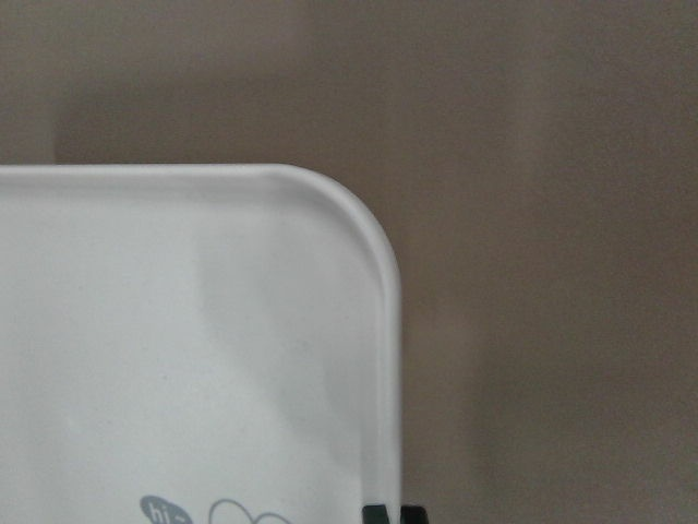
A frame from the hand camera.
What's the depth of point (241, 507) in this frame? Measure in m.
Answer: 0.220 metres, roughly.
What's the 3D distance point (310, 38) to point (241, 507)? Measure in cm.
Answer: Around 20.4 centimetres, point to point.
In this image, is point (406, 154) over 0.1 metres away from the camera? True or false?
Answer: True.
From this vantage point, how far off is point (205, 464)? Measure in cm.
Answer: It's about 22.0 centimetres away.
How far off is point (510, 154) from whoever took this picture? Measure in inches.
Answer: I'd say 7.6 inches.
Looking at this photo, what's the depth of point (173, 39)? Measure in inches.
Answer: I'd estimate 9.4 inches.
